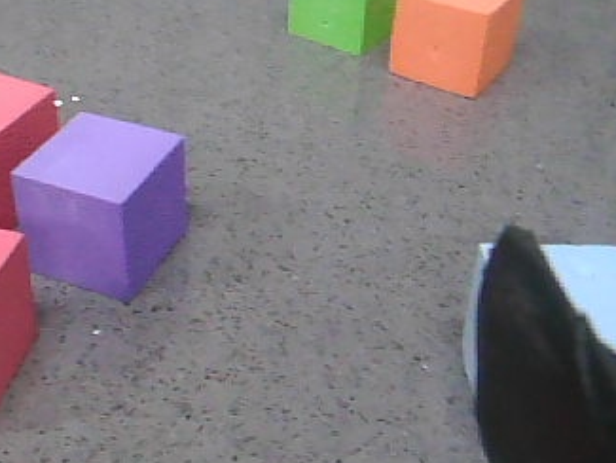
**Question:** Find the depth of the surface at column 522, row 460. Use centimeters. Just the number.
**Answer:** 10.6

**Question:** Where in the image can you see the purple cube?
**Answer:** column 99, row 202

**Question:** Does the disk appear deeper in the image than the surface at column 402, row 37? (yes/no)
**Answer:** not in frame

